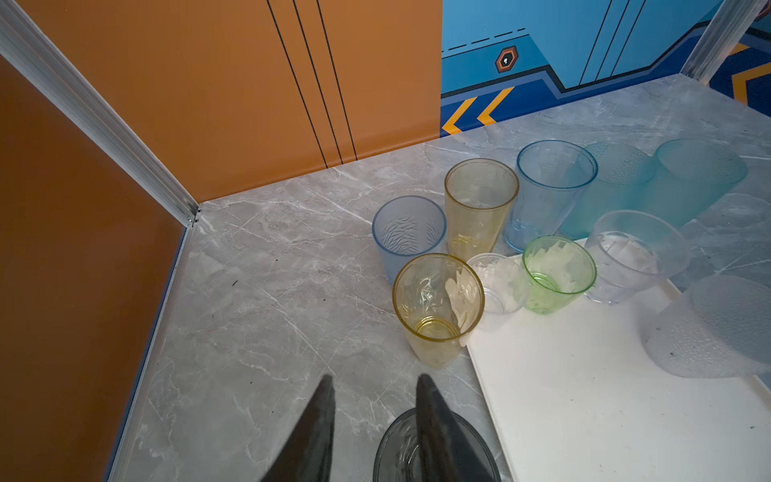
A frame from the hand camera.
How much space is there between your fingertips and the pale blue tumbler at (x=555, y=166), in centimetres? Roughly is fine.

~38 cm

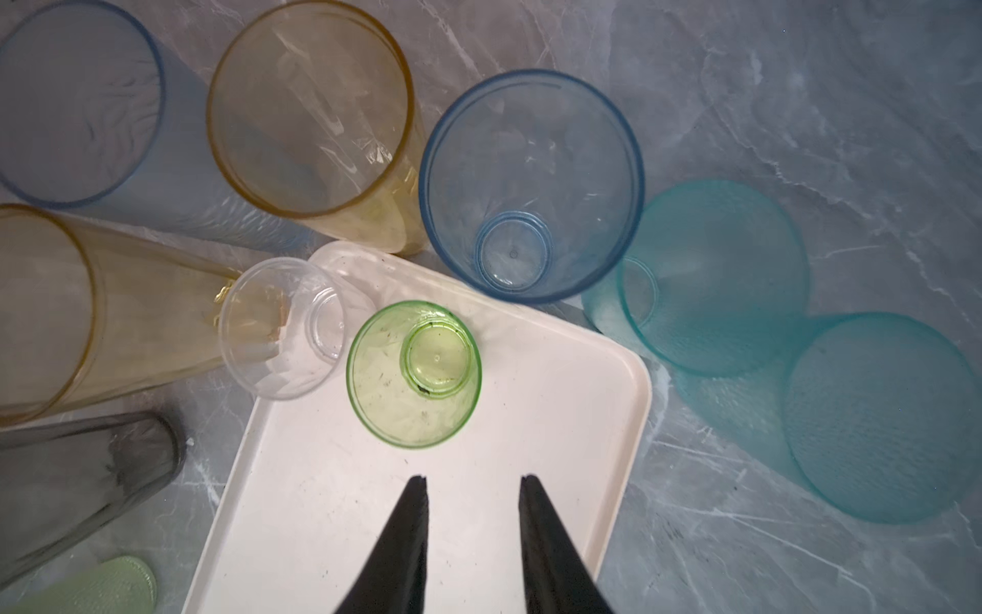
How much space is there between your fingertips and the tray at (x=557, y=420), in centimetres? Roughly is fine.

~17 cm

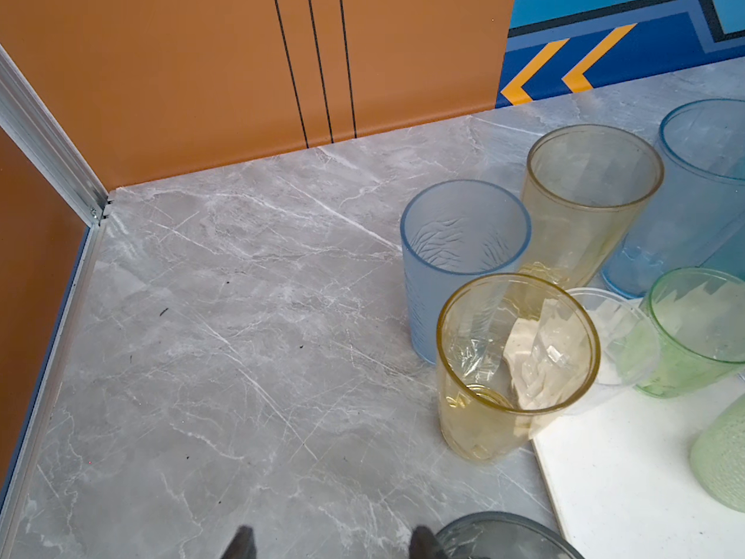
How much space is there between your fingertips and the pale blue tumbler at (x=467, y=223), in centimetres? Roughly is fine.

~27 cm

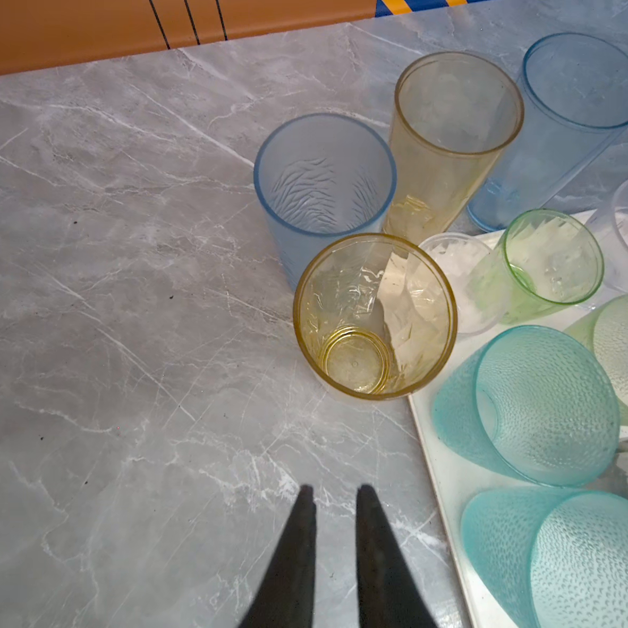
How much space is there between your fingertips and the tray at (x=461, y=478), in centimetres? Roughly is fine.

~23 cm

